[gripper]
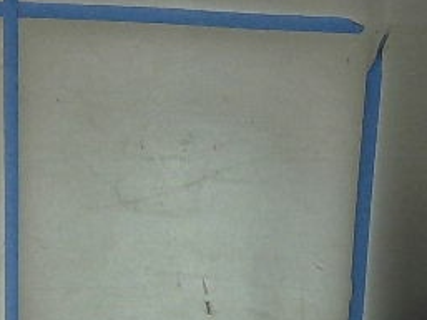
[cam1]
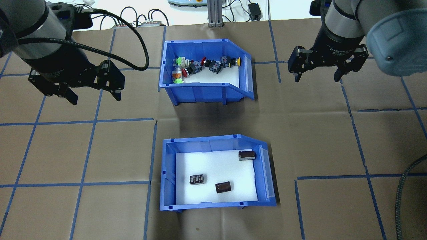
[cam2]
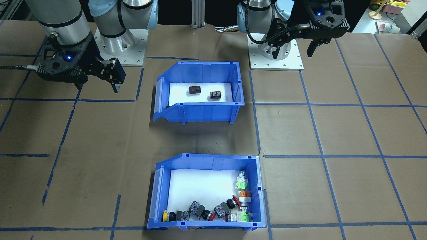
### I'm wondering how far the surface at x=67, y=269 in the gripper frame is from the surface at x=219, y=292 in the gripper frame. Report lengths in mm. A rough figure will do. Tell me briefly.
They're about 108 mm apart.

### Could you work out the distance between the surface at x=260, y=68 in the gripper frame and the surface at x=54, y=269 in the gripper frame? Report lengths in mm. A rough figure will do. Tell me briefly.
Roughly 200 mm.

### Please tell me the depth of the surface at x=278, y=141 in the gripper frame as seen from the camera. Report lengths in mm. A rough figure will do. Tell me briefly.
The camera is 512 mm from the surface at x=278, y=141 in the gripper frame.

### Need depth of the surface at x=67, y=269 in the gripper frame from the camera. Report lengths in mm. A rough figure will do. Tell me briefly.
545 mm.

